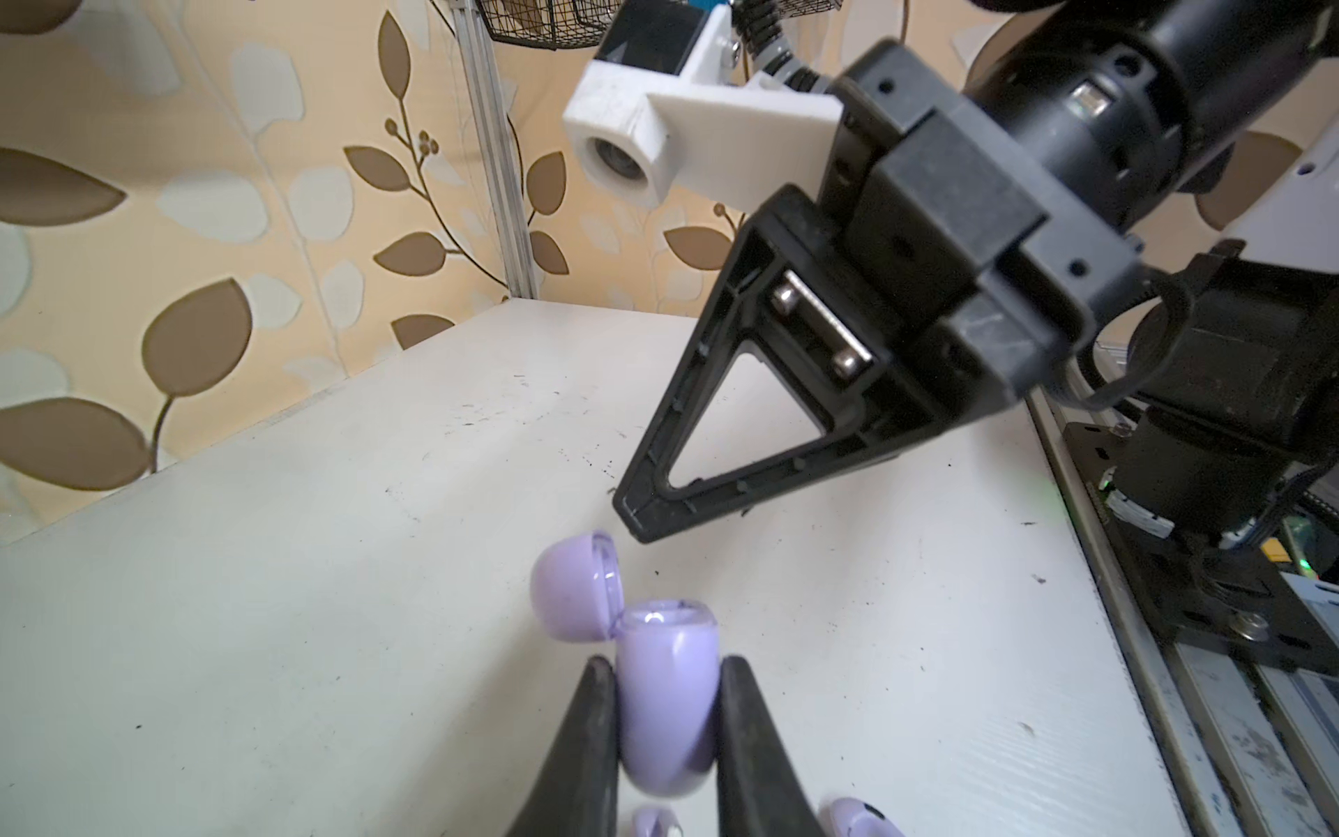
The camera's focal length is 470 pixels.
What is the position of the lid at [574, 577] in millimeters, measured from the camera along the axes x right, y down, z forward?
[-18, 29, 90]

